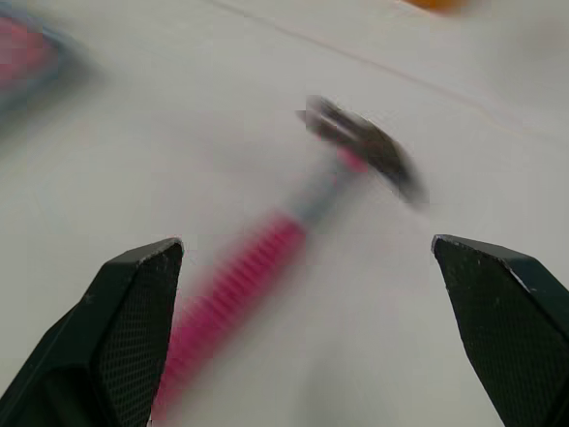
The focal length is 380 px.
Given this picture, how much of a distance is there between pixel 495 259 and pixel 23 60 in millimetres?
254

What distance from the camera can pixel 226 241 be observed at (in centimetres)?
16.5

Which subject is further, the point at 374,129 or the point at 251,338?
the point at 374,129

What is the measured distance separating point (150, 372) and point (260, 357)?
71mm

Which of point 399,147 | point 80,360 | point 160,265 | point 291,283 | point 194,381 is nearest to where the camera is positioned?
point 80,360

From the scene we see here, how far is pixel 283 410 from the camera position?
5.03 inches

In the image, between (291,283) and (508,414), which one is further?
(291,283)

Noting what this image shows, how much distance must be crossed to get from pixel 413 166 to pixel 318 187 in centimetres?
5.2

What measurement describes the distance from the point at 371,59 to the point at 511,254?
20.3 cm

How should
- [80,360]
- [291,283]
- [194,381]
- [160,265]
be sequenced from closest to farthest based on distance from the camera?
[80,360] < [160,265] < [194,381] < [291,283]

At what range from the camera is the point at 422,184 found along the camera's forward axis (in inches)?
7.46

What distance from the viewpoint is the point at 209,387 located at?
131 mm

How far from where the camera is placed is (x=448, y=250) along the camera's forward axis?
0.096m

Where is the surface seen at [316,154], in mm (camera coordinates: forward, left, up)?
(197, -17, 31)

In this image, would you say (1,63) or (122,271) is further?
(1,63)

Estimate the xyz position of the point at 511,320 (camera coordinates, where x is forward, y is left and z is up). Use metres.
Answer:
(0.070, -0.042, -0.020)

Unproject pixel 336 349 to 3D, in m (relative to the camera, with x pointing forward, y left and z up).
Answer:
(0.140, -0.019, -0.050)

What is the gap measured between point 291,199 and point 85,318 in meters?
0.128

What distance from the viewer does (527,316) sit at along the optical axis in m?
0.065

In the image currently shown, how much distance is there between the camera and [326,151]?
0.198 meters

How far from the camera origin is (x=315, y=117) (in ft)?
0.693

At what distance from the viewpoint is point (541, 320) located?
0.062 meters

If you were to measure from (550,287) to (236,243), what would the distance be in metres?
0.119
